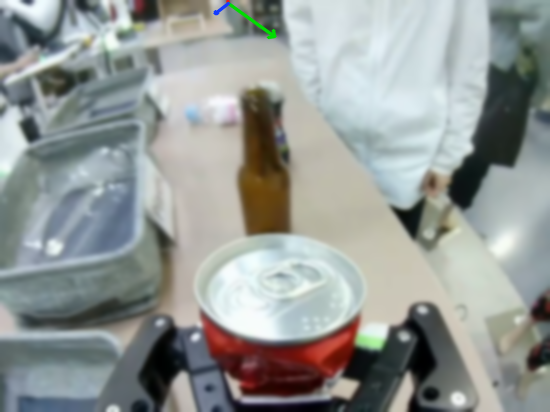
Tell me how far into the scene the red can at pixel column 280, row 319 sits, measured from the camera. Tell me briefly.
About 0.089 metres.
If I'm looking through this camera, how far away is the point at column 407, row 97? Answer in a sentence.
It's roughly 0.557 metres from the lens.
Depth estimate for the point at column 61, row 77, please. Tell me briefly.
1.946 metres, roughly.
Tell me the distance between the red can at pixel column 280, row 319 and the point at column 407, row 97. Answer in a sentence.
I'd say 0.597 metres.
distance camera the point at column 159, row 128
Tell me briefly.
0.596 metres or so.
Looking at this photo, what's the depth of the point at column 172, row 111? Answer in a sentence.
It's roughly 0.648 metres from the lens.
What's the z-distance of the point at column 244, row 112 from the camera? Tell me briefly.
Approximately 0.245 metres.
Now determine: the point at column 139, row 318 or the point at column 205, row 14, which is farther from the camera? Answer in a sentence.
That would be the point at column 205, row 14.
